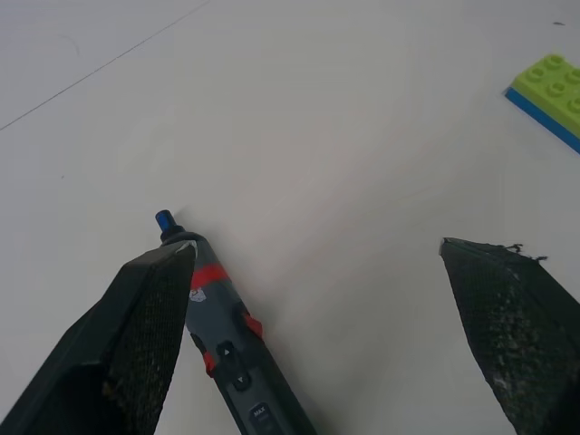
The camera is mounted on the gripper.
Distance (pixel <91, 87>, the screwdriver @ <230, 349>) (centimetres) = 25.3
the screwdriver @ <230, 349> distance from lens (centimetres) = 16.5
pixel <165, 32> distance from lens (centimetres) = 30.8
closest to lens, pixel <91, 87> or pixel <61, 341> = pixel <61, 341>
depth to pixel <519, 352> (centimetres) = 6.8
